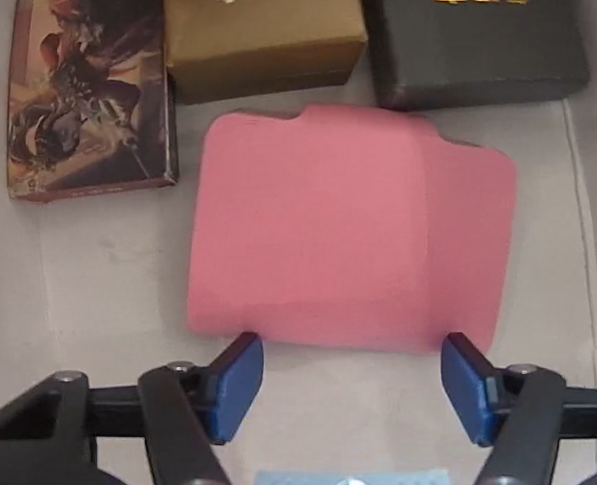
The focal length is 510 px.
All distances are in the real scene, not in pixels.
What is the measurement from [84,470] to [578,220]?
20.2 cm

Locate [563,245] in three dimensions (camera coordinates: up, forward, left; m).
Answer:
(-0.002, 0.194, -0.109)

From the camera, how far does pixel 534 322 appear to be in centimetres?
19.4

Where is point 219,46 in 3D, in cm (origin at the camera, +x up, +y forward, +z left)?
(6.0, 15.0, 2.5)

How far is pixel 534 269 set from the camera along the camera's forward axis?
0.194 m

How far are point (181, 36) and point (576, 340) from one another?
0.630 ft

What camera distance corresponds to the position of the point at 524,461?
6.2 cm

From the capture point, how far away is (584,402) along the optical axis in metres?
0.080

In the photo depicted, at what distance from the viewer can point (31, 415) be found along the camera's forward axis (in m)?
0.080

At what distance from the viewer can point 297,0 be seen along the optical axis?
0.495 ft

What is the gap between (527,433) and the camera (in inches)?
2.75

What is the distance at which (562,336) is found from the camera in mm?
194

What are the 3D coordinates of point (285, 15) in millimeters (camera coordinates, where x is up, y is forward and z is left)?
(70, 151, 5)

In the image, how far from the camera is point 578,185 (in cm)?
19.4

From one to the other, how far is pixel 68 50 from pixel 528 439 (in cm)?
18.1
